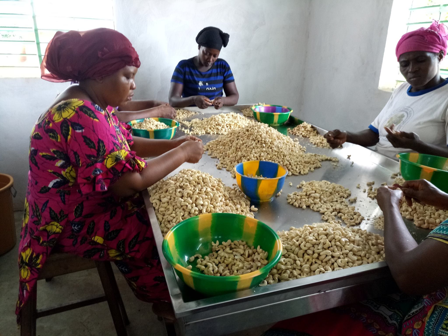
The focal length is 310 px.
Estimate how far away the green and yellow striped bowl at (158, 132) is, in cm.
197.9
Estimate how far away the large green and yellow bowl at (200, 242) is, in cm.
95.6
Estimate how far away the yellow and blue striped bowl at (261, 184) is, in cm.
131.9
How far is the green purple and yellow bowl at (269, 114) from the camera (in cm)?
255.3
